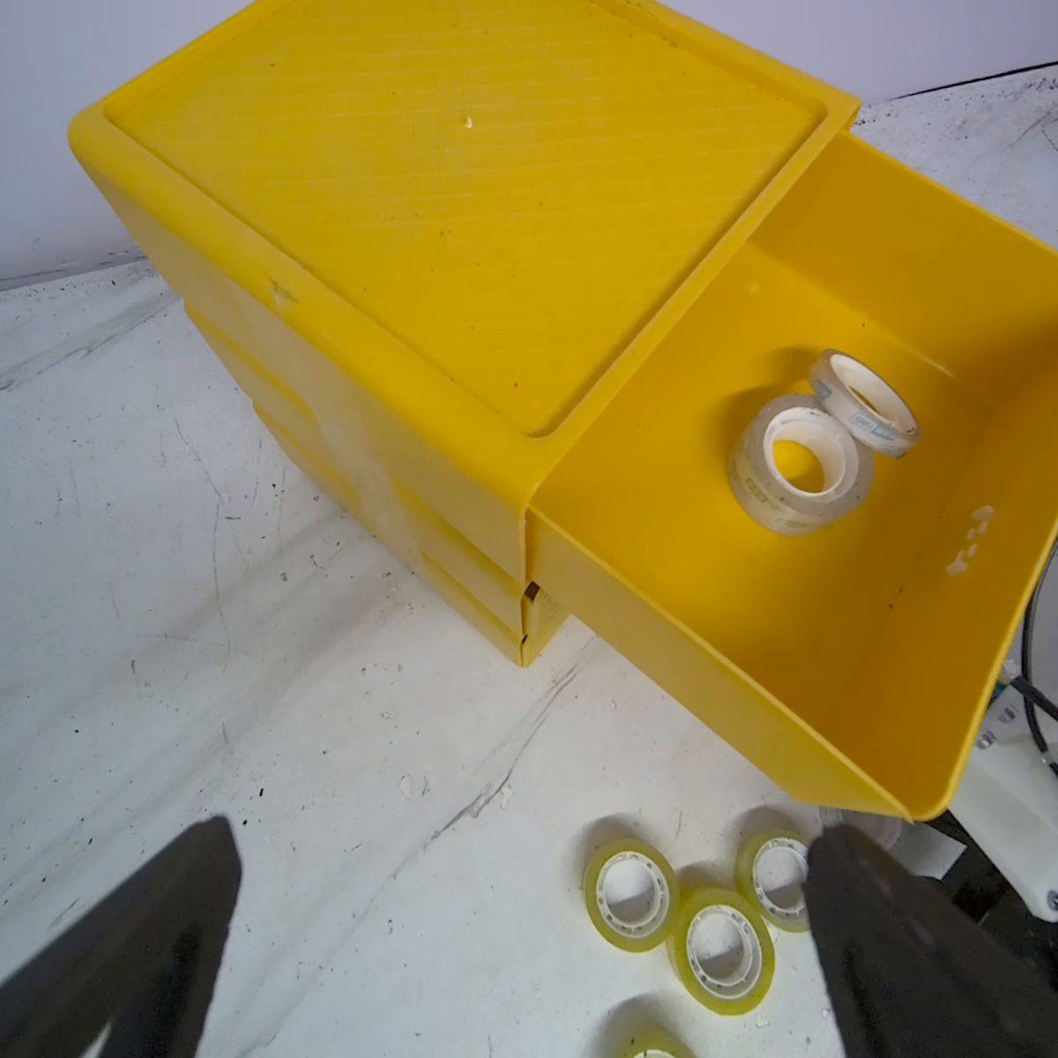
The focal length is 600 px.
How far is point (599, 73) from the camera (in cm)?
21.3
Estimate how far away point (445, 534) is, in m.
0.230
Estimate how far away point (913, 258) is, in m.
0.228
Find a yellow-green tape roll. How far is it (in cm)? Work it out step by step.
Pixel: (628, 875)
Endpoints: (584, 895), (677, 895)
Size in pixels = 677 - 584 = 93 px
True size: about 4.6 cm
Depth = focal length * true size / size in pixels = 600 * 4.6 / 93 = 29.7 cm
